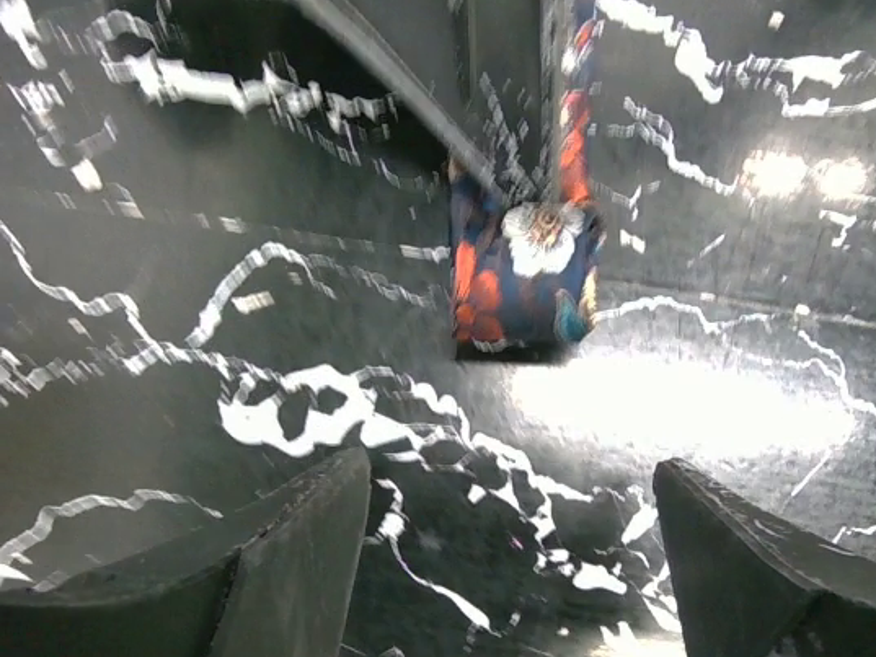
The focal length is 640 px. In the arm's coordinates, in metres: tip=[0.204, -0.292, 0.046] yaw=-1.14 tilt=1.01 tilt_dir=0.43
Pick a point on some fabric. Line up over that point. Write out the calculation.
Fabric: at (524, 258)
Going straight down, the gripper lands at: (516, 475)
Offset right in the image ≈ 0.002 m
Offset up in the image ≈ 0.050 m
Image right, in the arm's axes = (cos(yaw), sin(yaw)) = (cos(-1.14), sin(-1.14)) = (0.418, -0.909)
Image up, in the arm's axes = (-sin(yaw), cos(yaw)) = (0.909, 0.418)
Move = offset right × image right + offset up × image up = 0.002 × (0.418, -0.909) + 0.050 × (0.909, 0.418) = (0.046, 0.019) m
New position = tip + move = (0.204, -0.292) + (0.046, 0.019) = (0.250, -0.273) m
Distance to move = √(0.046² + 0.019²) = 0.050 m
Lined up before the move (within 0.02 m)? 0.050 ≥ 0.02, so no
